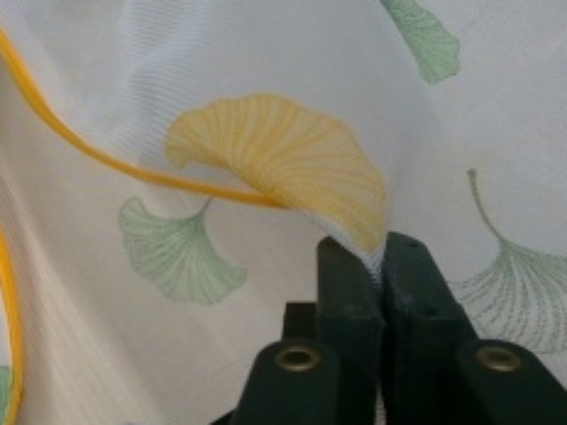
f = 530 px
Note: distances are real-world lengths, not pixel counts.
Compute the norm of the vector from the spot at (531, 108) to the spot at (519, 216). 4.9 centimeters
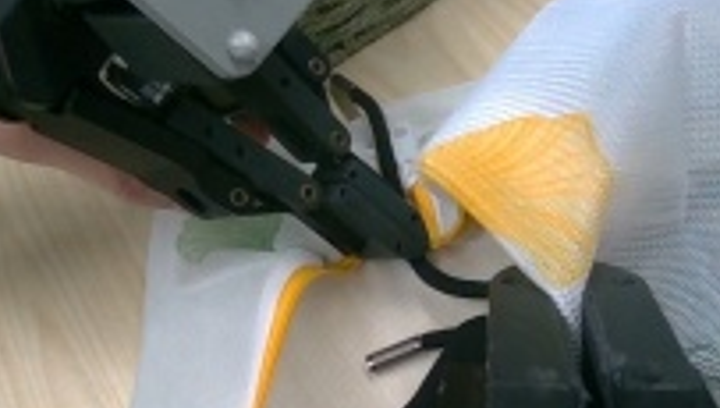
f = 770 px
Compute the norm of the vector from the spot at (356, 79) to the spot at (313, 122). 10.5 centimeters
